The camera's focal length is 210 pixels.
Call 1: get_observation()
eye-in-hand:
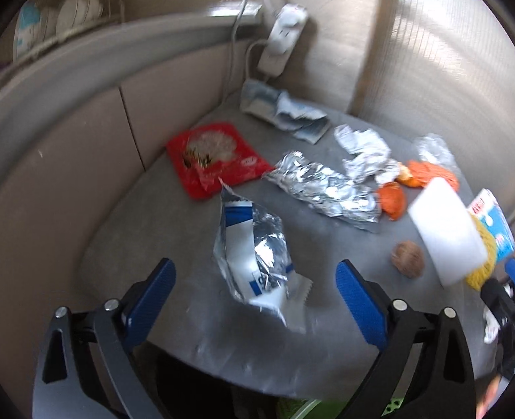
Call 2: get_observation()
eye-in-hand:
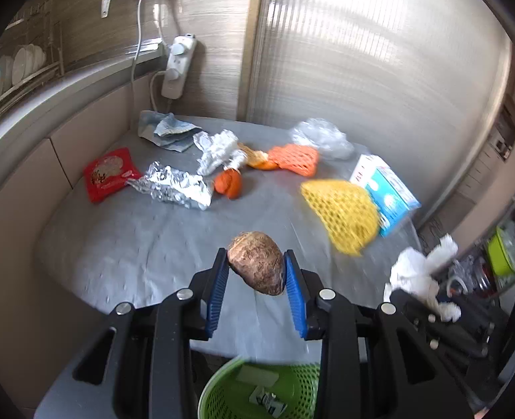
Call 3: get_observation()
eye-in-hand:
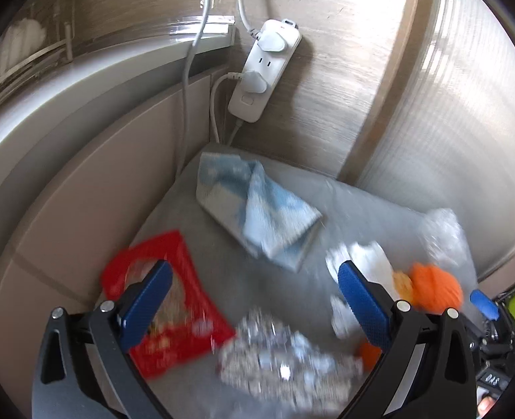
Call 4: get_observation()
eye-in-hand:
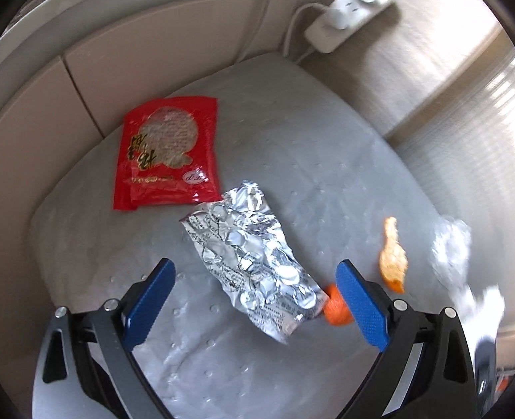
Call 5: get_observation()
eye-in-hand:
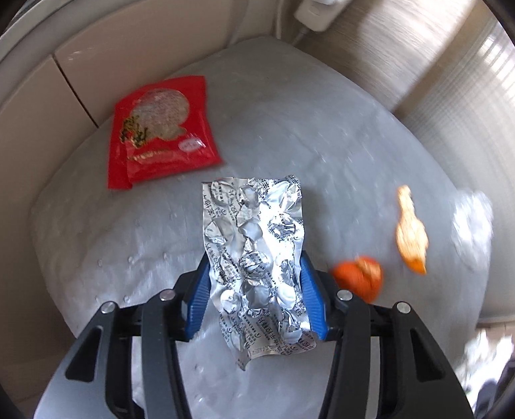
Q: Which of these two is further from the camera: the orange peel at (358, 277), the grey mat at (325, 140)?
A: the grey mat
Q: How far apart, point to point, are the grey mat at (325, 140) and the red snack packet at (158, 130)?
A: about 0.142 metres
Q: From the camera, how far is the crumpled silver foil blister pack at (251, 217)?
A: about 0.117 metres
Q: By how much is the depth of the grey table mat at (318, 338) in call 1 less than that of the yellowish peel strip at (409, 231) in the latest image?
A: 0.023 metres
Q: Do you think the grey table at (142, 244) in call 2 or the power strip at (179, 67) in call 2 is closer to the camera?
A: the grey table
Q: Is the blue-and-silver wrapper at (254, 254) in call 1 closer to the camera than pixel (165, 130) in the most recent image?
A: yes
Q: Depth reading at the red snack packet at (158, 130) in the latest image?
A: about 0.143 metres
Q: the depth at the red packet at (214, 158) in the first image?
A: about 0.203 metres
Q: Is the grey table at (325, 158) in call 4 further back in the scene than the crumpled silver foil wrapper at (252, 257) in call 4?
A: yes
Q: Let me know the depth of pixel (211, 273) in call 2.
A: about 0.090 metres
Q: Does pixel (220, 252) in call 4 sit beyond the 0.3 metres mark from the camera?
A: no
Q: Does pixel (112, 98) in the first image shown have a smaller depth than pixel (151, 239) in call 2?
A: yes
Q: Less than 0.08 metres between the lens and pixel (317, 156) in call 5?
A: no
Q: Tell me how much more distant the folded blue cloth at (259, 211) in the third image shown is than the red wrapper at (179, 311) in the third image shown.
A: about 0.036 metres
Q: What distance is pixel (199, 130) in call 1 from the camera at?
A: about 0.238 metres
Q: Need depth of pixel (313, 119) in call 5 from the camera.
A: about 0.176 metres
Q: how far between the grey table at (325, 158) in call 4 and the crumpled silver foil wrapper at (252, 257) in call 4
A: about 0.124 metres
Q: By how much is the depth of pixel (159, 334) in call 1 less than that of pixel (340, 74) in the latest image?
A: 0.097 metres
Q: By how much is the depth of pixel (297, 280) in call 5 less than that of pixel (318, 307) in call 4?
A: 0.036 metres
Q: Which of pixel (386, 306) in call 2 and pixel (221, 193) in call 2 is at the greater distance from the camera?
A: pixel (221, 193) in call 2
